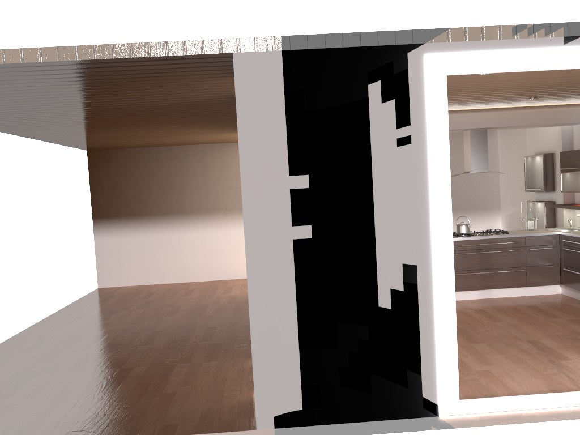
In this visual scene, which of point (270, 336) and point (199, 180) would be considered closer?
point (270, 336)

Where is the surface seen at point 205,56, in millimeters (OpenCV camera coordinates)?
(-600, -1139, 3562)

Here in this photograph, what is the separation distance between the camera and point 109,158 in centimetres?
979

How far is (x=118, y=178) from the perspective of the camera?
9.81 metres

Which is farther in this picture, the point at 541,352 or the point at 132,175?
the point at 132,175

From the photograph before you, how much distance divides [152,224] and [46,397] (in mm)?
5627

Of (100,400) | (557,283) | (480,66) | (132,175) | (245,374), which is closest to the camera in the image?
(480,66)

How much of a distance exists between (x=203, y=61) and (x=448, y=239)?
7.27ft

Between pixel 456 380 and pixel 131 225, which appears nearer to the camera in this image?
pixel 456 380

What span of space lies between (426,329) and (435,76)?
5.98 ft

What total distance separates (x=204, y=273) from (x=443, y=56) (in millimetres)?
7356

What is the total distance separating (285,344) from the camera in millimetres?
3621

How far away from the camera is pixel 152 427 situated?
149 inches

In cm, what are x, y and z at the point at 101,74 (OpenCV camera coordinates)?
(-146, -111, 389)

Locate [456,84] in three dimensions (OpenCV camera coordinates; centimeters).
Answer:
(170, -136, 513)

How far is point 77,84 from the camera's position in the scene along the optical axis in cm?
416

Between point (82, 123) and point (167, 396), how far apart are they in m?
3.67

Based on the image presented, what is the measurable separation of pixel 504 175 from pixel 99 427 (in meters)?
8.62

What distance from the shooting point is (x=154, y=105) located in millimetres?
5355

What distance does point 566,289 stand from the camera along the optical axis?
7.11m

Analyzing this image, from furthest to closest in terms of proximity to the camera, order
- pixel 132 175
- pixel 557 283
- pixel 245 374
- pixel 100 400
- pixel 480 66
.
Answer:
pixel 132 175, pixel 557 283, pixel 245 374, pixel 100 400, pixel 480 66

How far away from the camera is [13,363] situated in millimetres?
5489

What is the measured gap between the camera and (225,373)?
4.83 meters
